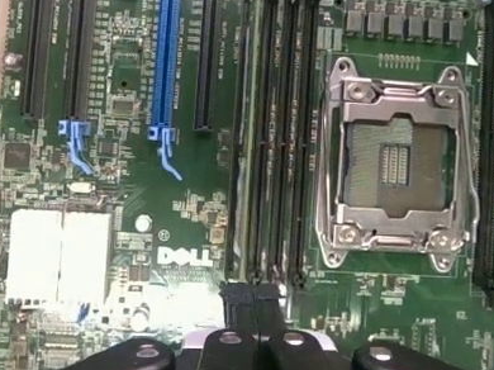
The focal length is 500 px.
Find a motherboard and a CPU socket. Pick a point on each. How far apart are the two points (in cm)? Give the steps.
Motherboard: at (280, 71), depth ~ 24.6 cm
CPU socket: at (395, 153), depth ~ 24.7 cm
Gap in the image plane ~ 7.0 cm
Depth gap = 24.7 - 24.6 = 0.1 cm
Distance = sqrt(gap in the image plane**2 + depth gap**2) = sqrt(7.0**2 + 0.1**2) = 7.0 cm
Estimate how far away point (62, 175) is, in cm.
23.8
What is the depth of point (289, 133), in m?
0.245
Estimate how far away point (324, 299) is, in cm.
24.3
